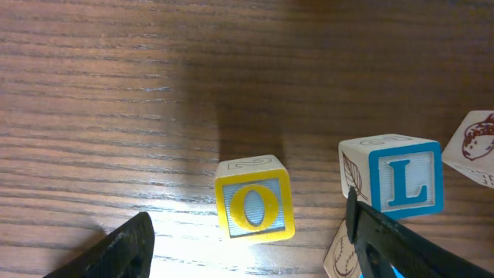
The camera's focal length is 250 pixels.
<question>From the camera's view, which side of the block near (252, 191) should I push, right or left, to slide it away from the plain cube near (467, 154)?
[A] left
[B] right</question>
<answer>B</answer>
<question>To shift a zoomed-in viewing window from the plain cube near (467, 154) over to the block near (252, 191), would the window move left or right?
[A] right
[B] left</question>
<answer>B</answer>
